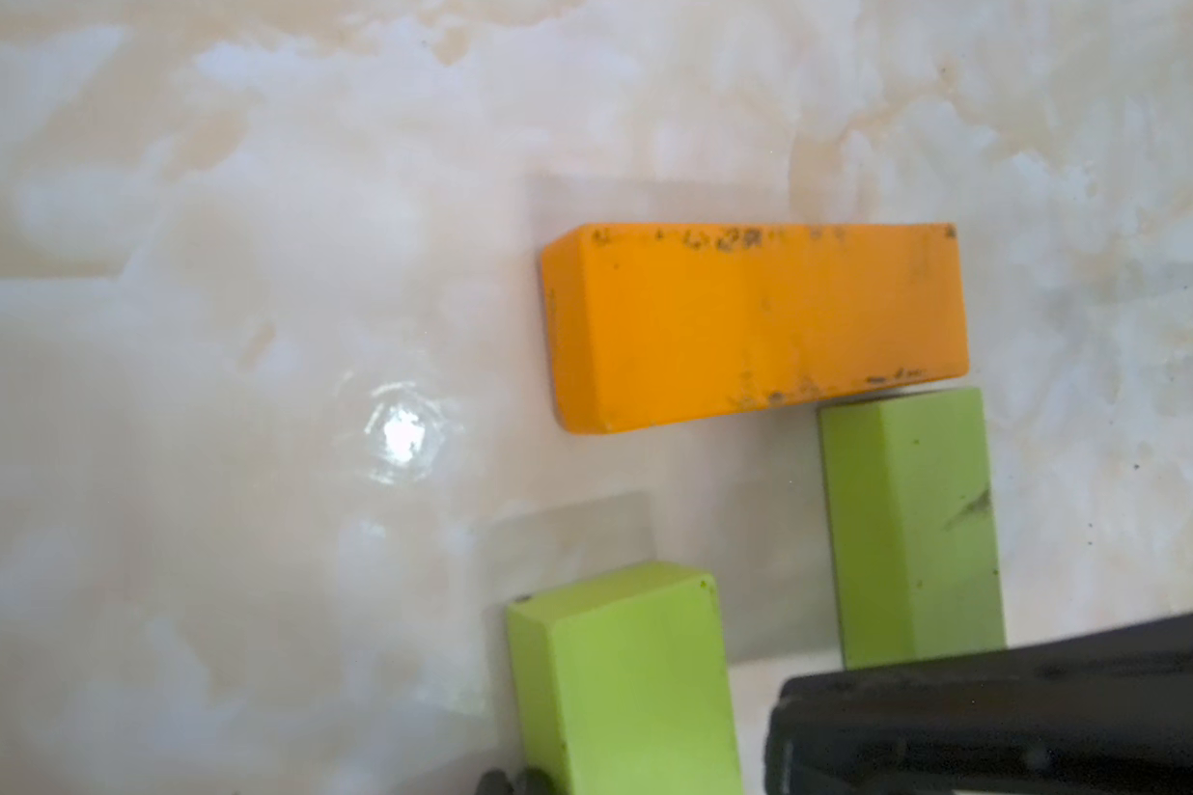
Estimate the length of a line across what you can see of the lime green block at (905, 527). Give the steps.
True size: about 3.2 cm
Endpoints: (830, 535), (994, 518)
Size in pixels = sqrt((994 - 830)^2 + (535 - 518)^2) = 165 px
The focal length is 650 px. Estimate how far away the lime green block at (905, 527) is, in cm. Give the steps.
Distance from the camera = focal length * true size / size in pixels = 650 * 3.2 / 165 = 12.6 cm
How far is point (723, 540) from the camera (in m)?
0.118
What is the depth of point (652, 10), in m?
0.114
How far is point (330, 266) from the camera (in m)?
0.090
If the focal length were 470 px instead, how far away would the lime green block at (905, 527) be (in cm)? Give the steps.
Distance from the camera = focal length * true size / size in pixels = 470 * 3.2 / 165 = 9.1 cm
